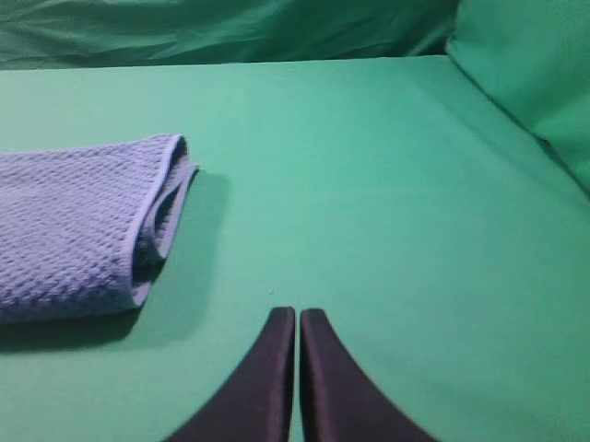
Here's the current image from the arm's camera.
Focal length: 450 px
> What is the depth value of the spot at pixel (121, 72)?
That's 0.660 m.
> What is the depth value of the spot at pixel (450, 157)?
That's 0.428 m.
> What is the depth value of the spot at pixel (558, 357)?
That's 0.254 m.
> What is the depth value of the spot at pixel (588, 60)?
That's 0.372 m.
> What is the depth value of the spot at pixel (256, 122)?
That's 0.508 m.
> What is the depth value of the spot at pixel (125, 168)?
That's 0.385 m.
